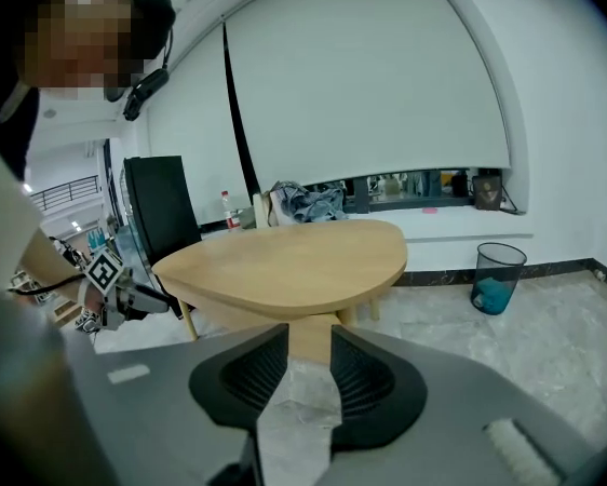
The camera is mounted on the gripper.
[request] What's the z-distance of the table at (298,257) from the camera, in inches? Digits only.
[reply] 13.6
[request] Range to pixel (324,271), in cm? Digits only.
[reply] 26.5
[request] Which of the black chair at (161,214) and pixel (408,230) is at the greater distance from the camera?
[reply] black chair at (161,214)
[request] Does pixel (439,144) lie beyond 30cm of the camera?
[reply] Yep.
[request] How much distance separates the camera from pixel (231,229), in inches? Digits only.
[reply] 31.1
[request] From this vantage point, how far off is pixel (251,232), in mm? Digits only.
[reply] 766
